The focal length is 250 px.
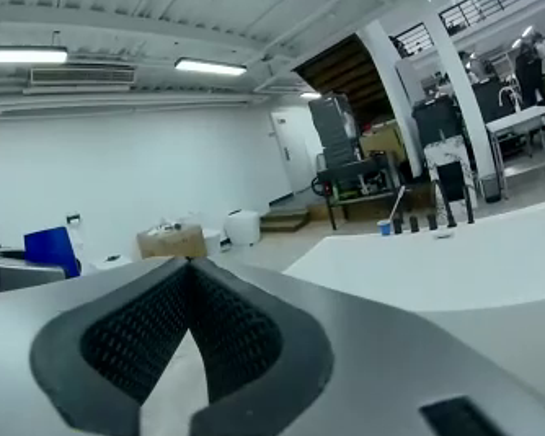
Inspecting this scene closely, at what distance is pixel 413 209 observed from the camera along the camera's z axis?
3.517 m

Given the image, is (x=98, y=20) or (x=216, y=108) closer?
(x=98, y=20)

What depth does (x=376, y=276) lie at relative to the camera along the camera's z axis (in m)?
1.550

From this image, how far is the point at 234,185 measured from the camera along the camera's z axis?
15.018 ft

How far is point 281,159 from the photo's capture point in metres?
5.666

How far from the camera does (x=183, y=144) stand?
12.411ft

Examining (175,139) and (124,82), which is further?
(175,139)

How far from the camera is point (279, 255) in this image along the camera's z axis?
134.08 inches

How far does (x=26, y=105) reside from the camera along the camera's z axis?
165.1cm

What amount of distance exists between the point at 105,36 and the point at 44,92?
105.3cm

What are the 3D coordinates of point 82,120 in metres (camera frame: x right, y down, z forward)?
(-2.594, -1.239, 2.512)

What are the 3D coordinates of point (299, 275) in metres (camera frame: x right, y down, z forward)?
(0.157, 0.326, 1.511)

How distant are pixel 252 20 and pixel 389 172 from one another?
2.557 metres

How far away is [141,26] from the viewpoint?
5.223 ft

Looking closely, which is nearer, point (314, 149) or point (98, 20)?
point (98, 20)

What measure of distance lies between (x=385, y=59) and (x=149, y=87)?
158.78 inches

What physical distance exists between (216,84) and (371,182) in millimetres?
3127

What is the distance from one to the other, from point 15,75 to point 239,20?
287.8 cm

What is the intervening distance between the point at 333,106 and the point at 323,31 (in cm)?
122.3

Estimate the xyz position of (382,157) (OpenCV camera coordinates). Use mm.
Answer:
(1424, -688, 3153)

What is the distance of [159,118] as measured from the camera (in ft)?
11.252

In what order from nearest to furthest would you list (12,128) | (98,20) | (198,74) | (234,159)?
(98,20), (12,128), (198,74), (234,159)

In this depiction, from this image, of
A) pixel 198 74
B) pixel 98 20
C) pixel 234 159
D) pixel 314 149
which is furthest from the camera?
pixel 314 149
